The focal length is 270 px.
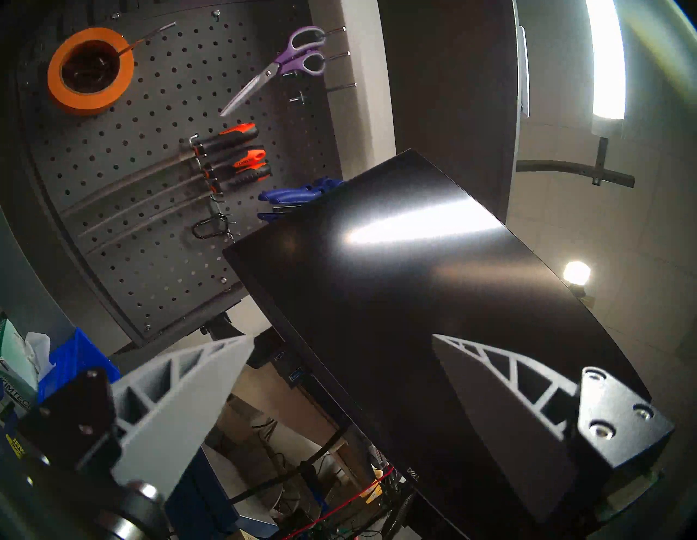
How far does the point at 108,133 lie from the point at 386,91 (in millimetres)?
730

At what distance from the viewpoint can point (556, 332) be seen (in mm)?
311

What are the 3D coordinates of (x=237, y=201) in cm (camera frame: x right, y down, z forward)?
(-18.6, -11.7, 45.5)

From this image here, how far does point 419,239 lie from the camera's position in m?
0.351

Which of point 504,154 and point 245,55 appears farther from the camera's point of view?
point 504,154

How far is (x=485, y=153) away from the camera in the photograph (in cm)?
52.3

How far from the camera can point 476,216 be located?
386 mm

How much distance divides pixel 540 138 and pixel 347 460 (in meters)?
1.779

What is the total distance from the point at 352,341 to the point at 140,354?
396mm

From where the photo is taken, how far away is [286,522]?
0.608m

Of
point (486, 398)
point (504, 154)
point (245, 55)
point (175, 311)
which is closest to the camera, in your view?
point (486, 398)

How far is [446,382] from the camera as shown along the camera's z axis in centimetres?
26.7

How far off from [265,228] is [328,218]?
0.267ft

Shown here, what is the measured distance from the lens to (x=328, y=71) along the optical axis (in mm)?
609

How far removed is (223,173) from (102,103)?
0.627ft

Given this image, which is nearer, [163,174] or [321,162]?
[163,174]

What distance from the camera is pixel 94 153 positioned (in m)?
0.289

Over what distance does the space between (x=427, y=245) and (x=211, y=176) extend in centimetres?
33.4

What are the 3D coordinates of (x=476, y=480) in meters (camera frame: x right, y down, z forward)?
(0.130, 0.207, 0.220)

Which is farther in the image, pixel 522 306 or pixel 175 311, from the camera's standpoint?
pixel 175 311

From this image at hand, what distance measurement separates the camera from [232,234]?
1.521 feet

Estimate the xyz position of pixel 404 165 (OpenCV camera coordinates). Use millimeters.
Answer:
(98, -166, 419)

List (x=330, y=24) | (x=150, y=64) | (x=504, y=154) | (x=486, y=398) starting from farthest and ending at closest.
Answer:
1. (x=330, y=24)
2. (x=504, y=154)
3. (x=150, y=64)
4. (x=486, y=398)
